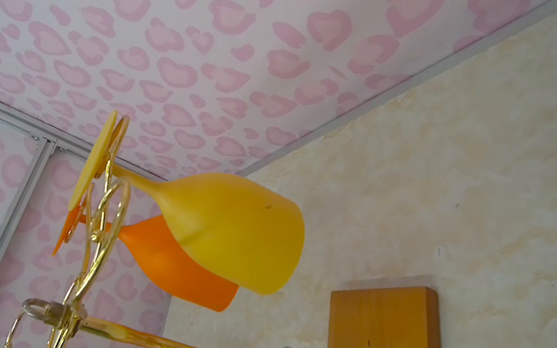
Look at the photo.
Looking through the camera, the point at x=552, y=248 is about 35.0cm away.
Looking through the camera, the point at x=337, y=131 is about 61.9cm away.
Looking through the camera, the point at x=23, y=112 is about 78.6cm away.
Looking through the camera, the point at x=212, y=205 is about 27.8cm away.
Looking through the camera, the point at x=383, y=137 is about 53.9cm away.
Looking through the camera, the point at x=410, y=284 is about 42.9cm away.
